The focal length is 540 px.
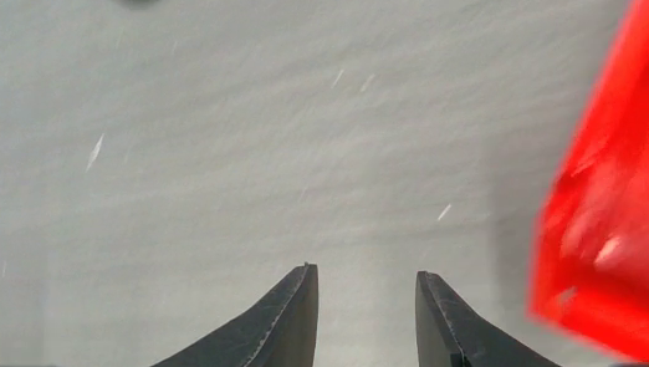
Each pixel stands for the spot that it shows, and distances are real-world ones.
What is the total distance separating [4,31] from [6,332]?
293 millimetres

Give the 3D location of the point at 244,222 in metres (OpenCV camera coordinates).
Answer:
(-0.052, 0.026, 0.358)

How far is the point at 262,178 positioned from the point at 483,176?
0.146 metres

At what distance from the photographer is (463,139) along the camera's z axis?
27.9cm

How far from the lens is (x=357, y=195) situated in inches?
12.25

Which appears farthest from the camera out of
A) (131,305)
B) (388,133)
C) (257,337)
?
(131,305)

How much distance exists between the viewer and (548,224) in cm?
17.8

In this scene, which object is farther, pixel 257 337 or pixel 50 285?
pixel 50 285

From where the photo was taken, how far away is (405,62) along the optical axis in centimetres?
30.5

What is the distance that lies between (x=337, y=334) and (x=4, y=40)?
1.543ft

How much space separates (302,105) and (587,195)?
20.1cm

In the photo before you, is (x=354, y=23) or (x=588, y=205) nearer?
(x=588, y=205)

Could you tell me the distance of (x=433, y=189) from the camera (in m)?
0.285

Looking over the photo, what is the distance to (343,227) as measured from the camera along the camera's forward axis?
313mm

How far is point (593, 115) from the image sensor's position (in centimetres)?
17.2

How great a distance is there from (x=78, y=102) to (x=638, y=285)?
1.463ft

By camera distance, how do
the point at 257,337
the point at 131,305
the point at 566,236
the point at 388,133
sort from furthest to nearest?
1. the point at 131,305
2. the point at 388,133
3. the point at 566,236
4. the point at 257,337

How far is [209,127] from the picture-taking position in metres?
0.388

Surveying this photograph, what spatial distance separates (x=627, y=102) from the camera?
170mm

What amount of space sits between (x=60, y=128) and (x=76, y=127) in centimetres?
2.3

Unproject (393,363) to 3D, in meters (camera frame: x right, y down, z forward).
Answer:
(0.038, 0.098, 0.283)

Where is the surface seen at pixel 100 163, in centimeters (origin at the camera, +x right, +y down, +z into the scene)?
(-18.0, -1.5, 45.4)

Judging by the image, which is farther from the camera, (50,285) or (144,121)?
(50,285)
